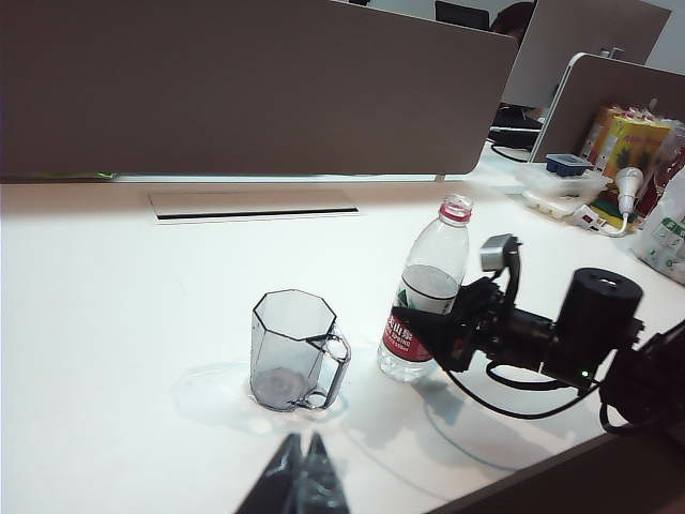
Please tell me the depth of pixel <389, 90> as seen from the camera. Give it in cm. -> About 96.9 cm.
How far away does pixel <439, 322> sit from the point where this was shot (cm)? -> About 50.4 cm from the camera.
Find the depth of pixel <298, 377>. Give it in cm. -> Roughly 48.1 cm from the viewpoint.
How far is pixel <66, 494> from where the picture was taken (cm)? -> It's 38.9 cm away.
